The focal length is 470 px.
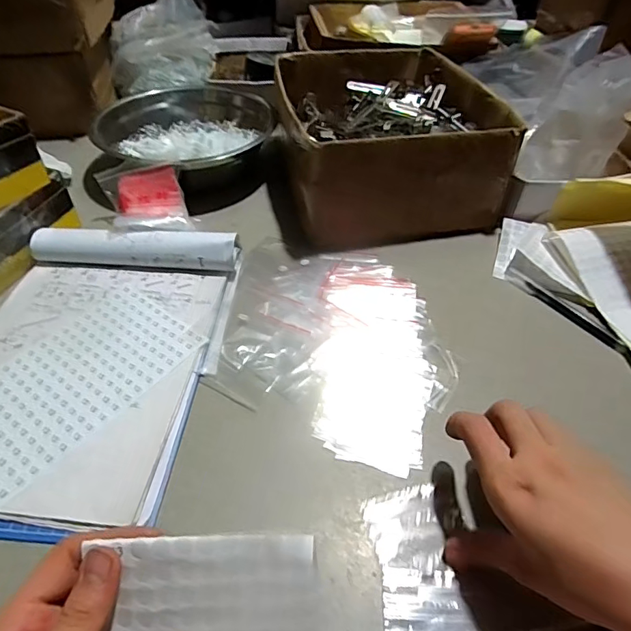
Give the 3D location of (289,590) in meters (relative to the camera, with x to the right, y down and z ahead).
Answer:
(-0.013, 0.136, 0.232)

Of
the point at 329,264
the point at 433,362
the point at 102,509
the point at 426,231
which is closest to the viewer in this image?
the point at 102,509

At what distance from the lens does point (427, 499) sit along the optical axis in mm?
343

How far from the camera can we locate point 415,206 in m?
0.56

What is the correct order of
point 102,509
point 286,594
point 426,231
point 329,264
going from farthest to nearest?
1. point 426,231
2. point 329,264
3. point 102,509
4. point 286,594

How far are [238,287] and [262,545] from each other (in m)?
0.30

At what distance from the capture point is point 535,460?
27.4cm

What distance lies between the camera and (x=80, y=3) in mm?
638

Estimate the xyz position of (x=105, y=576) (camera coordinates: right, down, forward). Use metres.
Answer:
(-0.106, 0.132, 0.238)

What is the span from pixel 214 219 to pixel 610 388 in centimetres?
46.7

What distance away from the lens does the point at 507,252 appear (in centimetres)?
54.5

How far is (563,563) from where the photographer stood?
9.35 inches

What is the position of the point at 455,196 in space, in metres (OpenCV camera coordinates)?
(0.166, -0.141, 0.557)

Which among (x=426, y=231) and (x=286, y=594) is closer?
(x=286, y=594)

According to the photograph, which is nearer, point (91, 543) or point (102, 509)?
point (91, 543)

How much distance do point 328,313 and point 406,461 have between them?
16.8 cm

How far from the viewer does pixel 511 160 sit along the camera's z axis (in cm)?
54.1

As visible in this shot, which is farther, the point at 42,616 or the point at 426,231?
the point at 426,231

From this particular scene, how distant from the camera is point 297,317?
47.2 centimetres

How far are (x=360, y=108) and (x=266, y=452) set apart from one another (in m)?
0.53

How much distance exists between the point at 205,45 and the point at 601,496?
88.3cm

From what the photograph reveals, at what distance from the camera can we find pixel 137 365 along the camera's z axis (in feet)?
1.37

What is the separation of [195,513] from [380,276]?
30.8 cm
